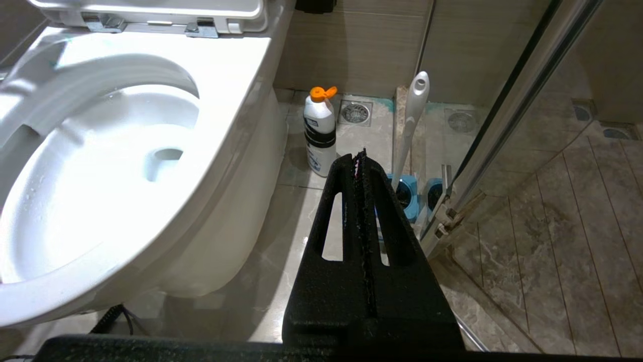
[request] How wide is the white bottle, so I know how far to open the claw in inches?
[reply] 2.8
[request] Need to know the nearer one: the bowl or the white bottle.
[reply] bowl
